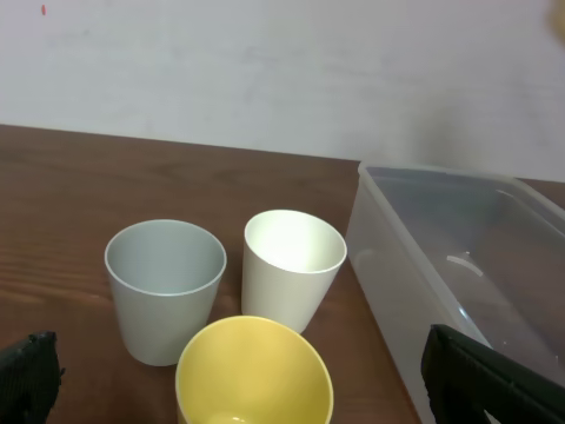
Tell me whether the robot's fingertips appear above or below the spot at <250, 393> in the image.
Above.
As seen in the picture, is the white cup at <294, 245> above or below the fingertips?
Above.
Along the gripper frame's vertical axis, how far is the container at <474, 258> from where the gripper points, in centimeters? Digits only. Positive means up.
-16
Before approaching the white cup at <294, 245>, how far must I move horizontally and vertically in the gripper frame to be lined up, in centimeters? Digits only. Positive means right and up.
(5, -9)
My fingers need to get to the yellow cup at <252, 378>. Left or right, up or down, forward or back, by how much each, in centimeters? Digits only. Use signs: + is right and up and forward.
(1, -12, 9)
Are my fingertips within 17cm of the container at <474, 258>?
No.
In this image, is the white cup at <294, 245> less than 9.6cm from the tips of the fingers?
No.
